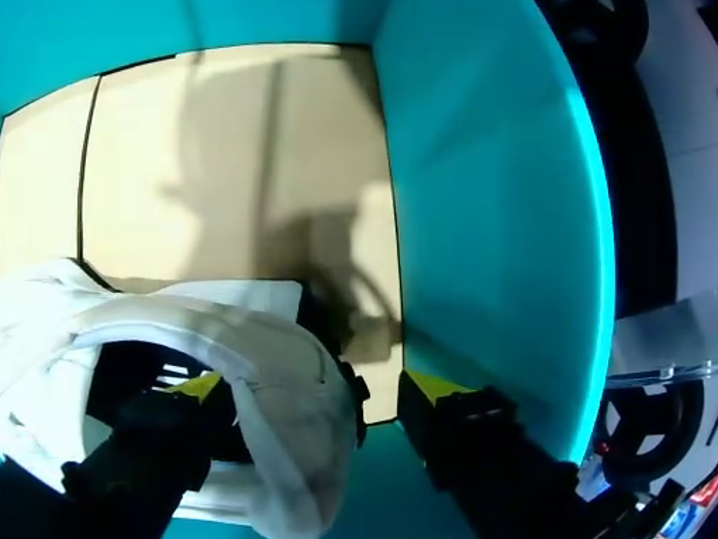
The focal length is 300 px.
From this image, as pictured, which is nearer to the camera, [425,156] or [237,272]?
[425,156]

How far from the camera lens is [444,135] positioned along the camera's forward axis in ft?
0.38

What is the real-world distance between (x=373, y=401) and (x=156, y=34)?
11.25 inches

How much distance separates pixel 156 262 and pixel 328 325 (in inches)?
4.35

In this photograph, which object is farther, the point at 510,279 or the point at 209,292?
the point at 209,292

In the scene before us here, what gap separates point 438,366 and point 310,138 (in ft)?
0.48

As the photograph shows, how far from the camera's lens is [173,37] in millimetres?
123

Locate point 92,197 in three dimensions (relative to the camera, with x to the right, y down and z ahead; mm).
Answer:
(-174, -47, 133)

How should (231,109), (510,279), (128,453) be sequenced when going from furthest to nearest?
(231,109), (510,279), (128,453)

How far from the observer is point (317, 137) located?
16.9cm

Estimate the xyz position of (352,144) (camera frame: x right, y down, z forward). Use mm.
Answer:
(-3, -78, 175)

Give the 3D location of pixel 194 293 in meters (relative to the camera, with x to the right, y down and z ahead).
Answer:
(-0.087, 0.013, 0.141)

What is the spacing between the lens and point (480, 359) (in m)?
0.11

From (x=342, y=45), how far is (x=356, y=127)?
72 mm

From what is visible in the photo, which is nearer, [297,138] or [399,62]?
[399,62]

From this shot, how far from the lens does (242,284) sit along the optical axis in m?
0.15

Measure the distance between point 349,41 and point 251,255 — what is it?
0.541 feet

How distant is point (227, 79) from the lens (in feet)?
0.50

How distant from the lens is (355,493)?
4.54 inches

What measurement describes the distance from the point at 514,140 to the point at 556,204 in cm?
2.6

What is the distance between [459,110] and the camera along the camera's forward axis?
4.01 inches

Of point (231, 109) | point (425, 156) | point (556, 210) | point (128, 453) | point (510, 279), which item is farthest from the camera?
point (231, 109)

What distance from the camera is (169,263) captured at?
149mm
